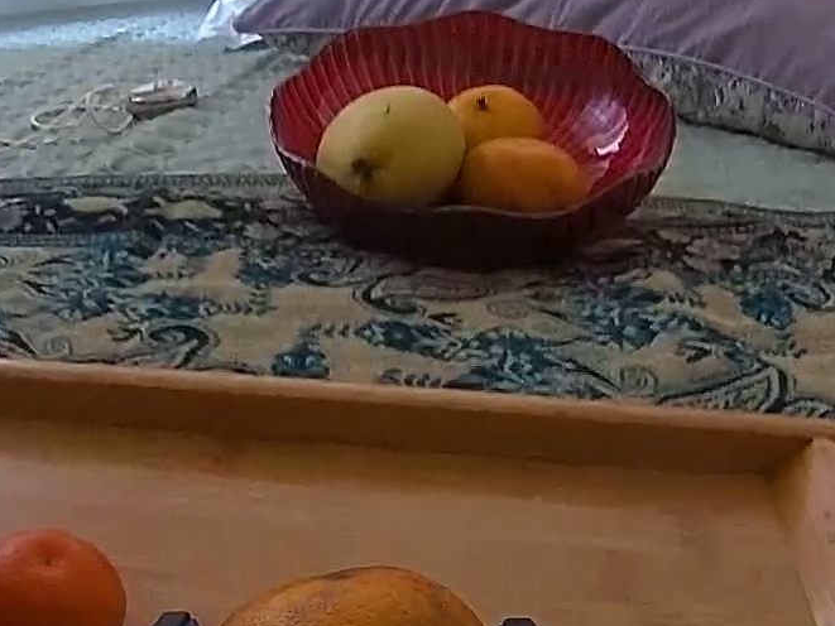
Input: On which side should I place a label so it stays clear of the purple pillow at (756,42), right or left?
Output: left
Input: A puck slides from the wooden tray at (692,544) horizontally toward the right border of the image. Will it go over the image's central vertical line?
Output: no
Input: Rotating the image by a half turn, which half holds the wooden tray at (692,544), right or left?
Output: left
